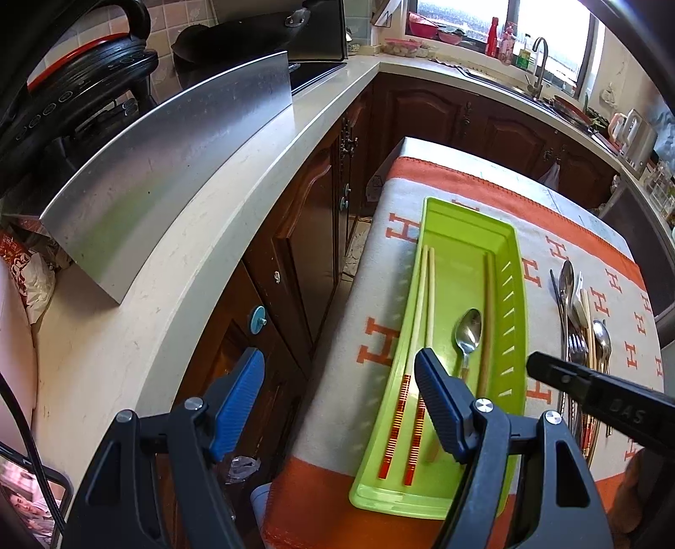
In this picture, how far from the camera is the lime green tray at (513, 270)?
Relative to the camera, the lime green tray at (513, 270) sits at a depth of 23.3 centimeters.
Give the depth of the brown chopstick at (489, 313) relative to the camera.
From where the picture was taken, the brown chopstick at (489, 313) is about 24.2 centimeters away.
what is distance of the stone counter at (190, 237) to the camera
The distance from the camera to the stone counter at (190, 237) is 16.9 centimeters.
